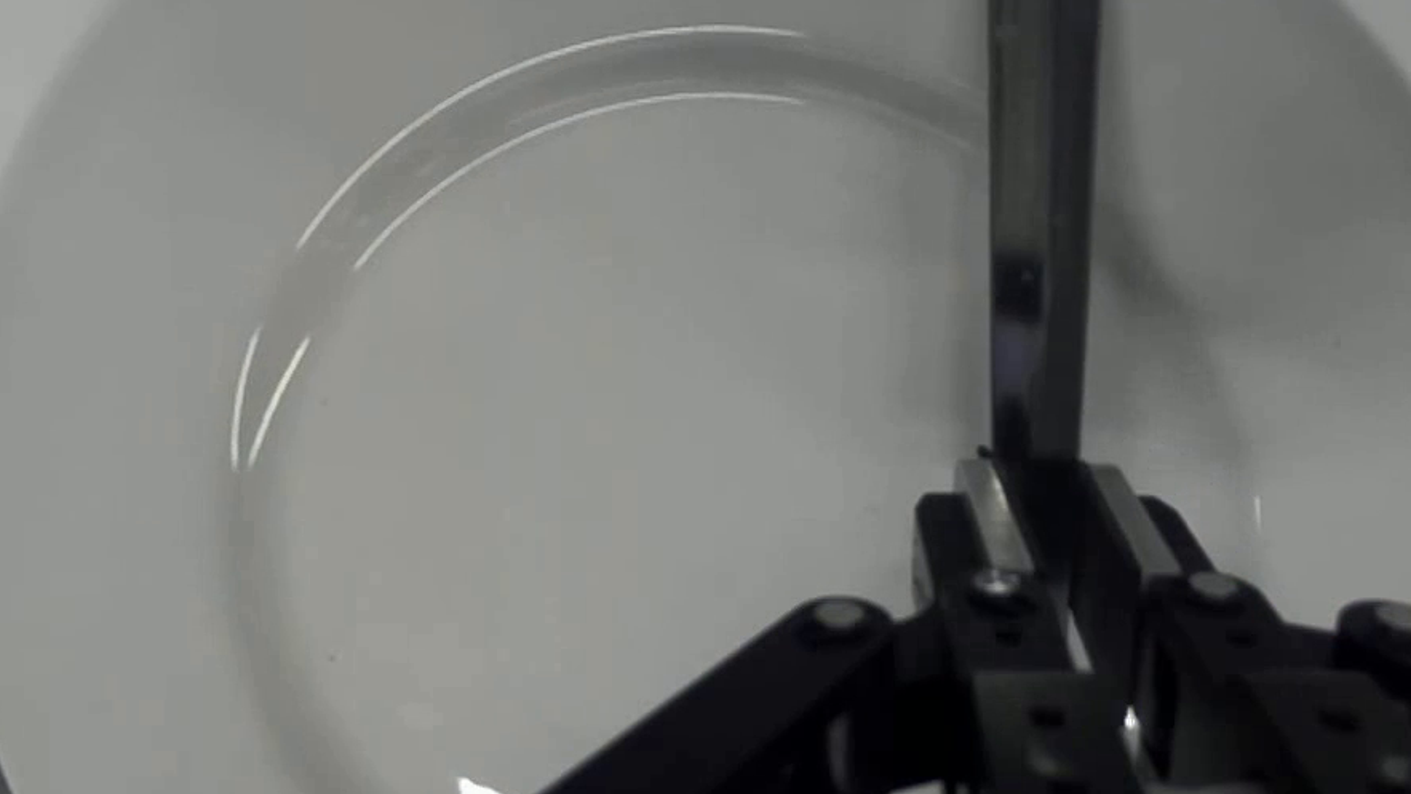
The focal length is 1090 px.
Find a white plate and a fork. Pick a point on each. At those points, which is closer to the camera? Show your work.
White plate: pixel (651, 392), depth ≈ 19.2 cm
Fork: pixel (1044, 182), depth ≈ 16.8 cm
Comparison: 16.8 < 19.2
Closer to the camera: fork
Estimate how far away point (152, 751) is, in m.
0.207
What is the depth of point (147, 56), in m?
0.177
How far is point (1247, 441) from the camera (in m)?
0.188
